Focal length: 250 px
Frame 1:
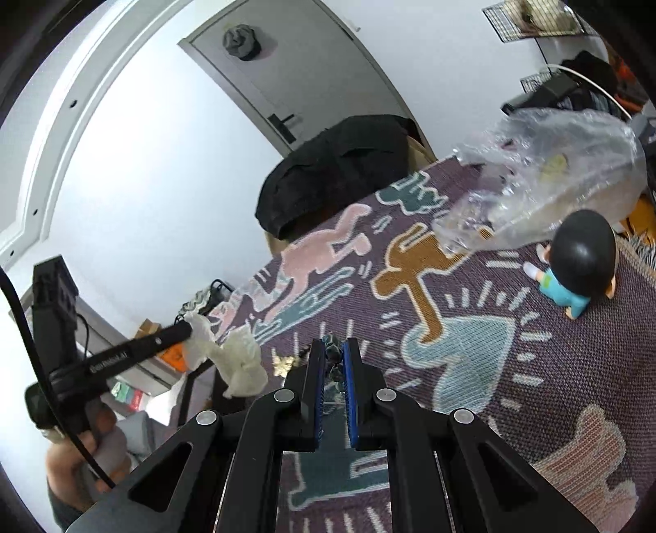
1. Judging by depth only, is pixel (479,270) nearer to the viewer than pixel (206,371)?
Yes
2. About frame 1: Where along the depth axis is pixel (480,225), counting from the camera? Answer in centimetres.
24.1 centimetres
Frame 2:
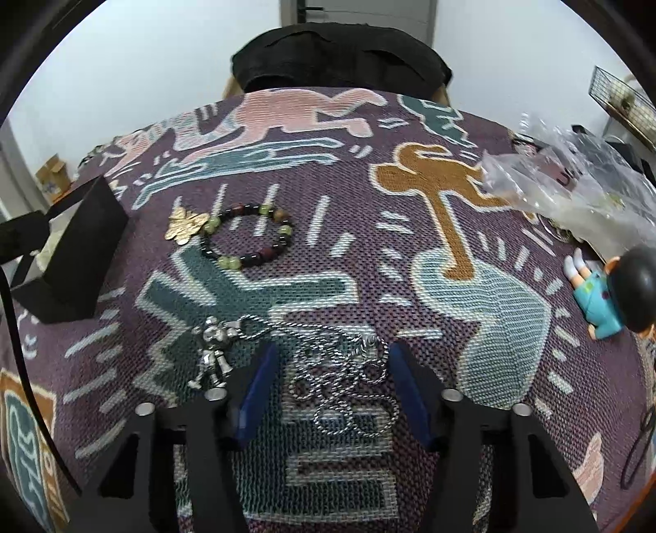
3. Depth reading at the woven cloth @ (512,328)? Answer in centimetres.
12.6 centimetres
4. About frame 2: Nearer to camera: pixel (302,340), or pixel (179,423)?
Pixel (179,423)
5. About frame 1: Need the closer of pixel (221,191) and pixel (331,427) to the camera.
Pixel (331,427)
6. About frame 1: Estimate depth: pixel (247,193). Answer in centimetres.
159.1 centimetres
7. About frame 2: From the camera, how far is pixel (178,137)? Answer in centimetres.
28.7 centimetres
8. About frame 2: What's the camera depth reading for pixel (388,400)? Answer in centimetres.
10.8 centimetres
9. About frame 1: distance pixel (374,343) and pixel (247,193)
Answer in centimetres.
161.2 centimetres
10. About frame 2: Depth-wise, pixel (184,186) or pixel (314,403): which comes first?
Pixel (314,403)
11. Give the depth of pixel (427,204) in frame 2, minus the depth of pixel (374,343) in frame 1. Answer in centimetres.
-8.3 centimetres
